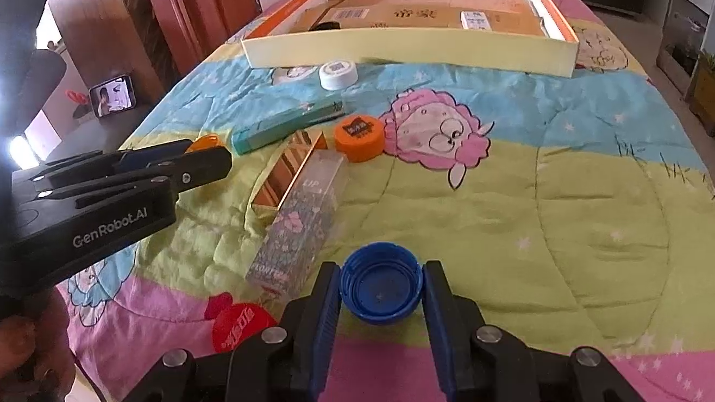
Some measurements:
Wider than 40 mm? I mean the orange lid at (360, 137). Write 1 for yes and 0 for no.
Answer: 0
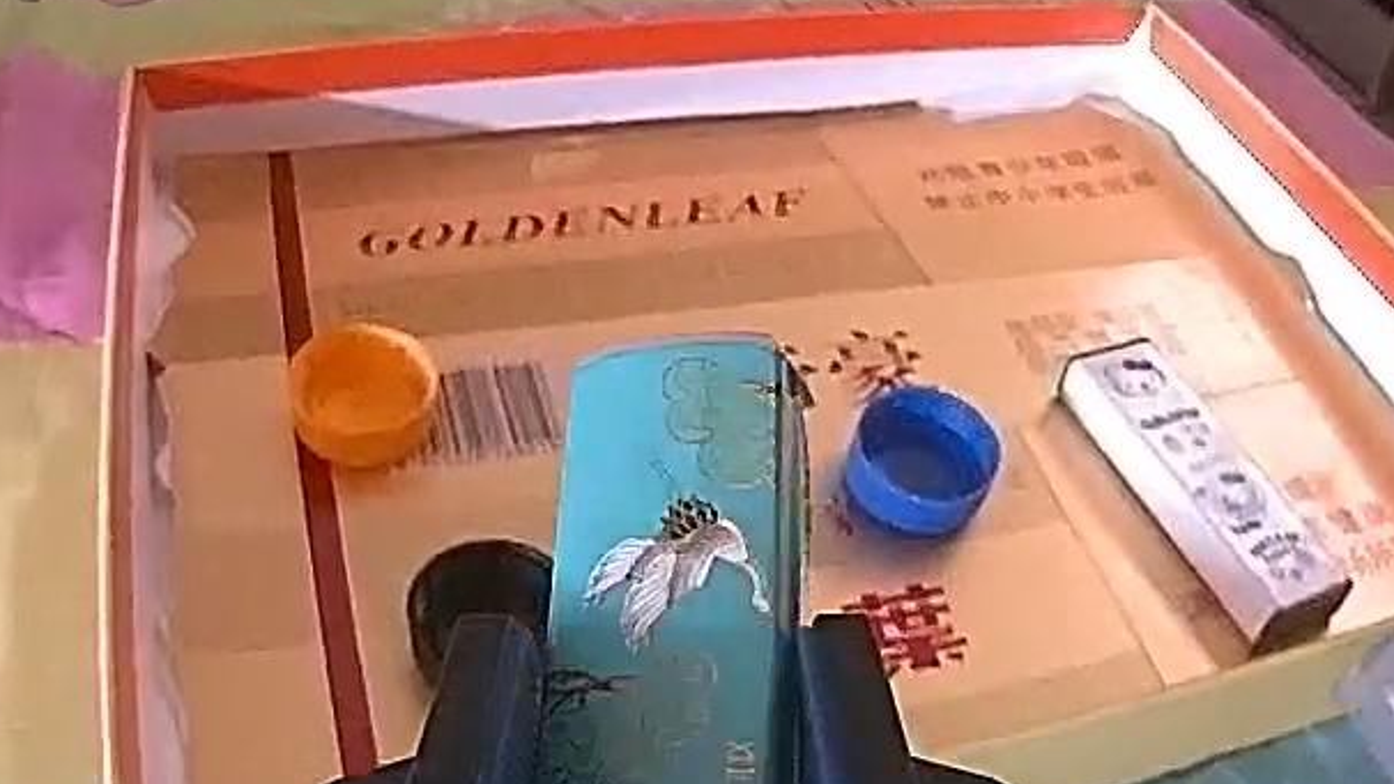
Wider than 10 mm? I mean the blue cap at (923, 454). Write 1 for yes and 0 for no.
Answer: 1
